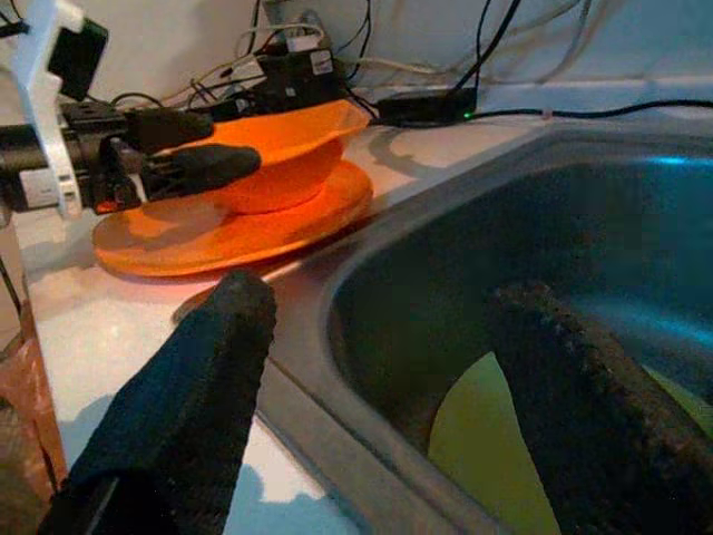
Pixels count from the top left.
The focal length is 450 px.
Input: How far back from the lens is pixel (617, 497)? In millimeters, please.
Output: 61
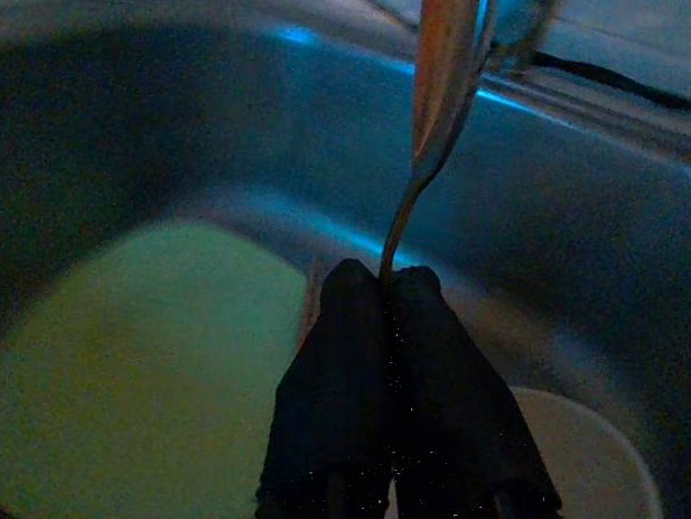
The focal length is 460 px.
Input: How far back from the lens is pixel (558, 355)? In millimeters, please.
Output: 358
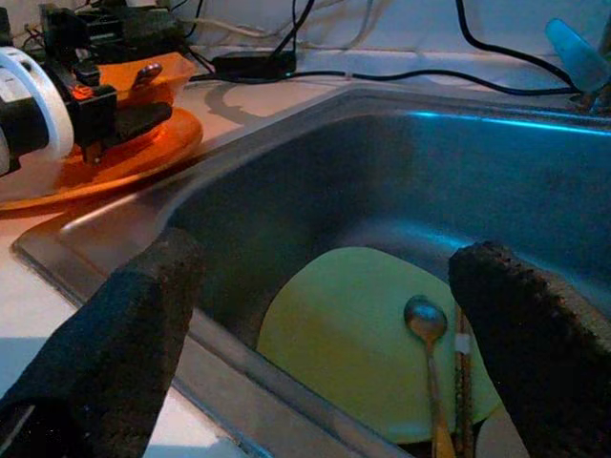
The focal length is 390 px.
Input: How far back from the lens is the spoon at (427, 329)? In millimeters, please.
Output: 383
